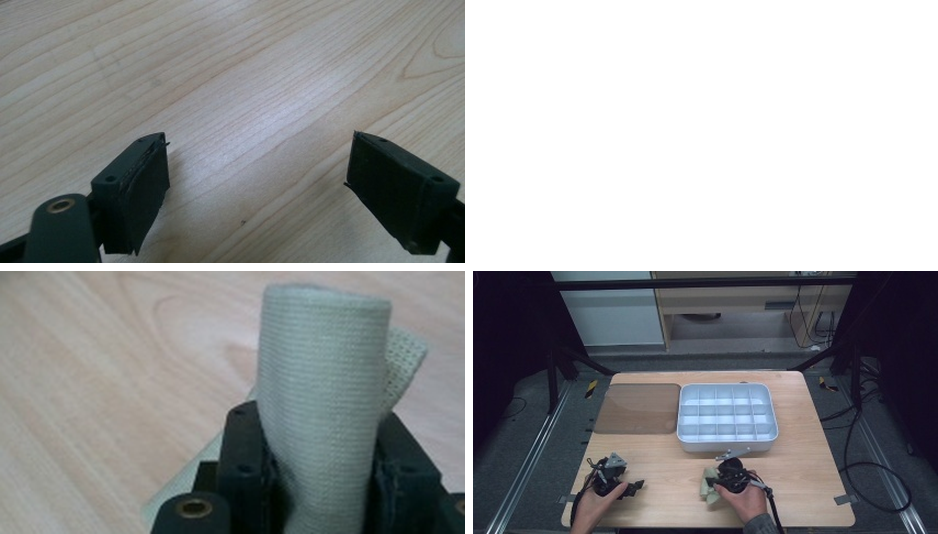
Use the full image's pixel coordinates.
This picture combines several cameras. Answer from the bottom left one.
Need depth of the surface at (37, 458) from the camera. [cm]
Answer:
18.5 centimeters
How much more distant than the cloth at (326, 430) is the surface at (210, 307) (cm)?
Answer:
10.5 centimeters
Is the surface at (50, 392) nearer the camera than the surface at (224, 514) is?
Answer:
no
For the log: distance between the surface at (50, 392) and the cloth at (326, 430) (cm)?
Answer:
15.2 centimeters
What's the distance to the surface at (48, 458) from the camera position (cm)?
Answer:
18.3 centimeters
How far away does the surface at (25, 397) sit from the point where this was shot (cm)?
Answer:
19.9 centimeters
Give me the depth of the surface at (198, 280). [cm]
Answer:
18.6 centimeters
